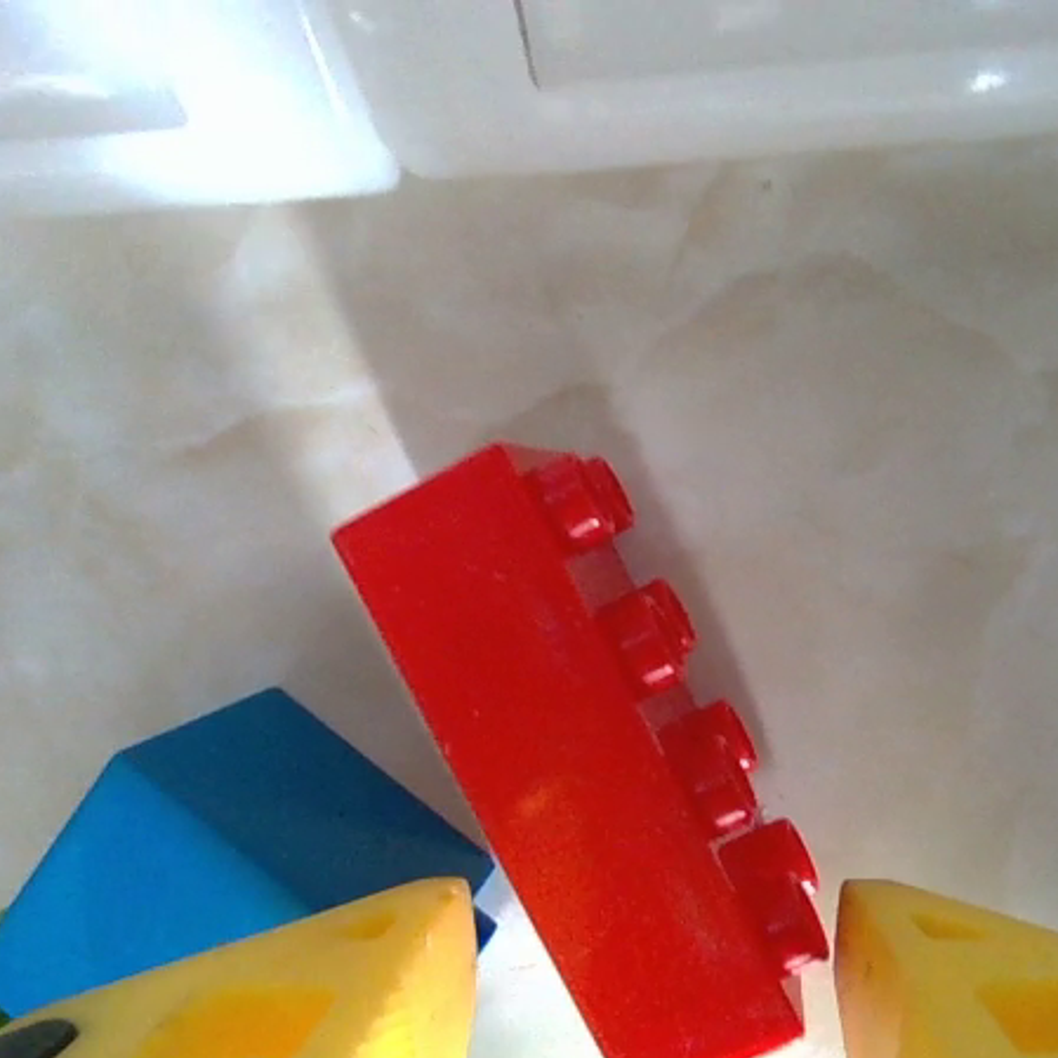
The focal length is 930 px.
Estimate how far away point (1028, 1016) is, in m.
0.07
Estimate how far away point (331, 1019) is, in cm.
6.5
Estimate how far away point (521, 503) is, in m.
0.09
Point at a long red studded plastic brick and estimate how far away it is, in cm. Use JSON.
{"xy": [668, 901], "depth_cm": 8.9}
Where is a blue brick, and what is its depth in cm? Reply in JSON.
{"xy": [243, 823], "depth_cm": 9.6}
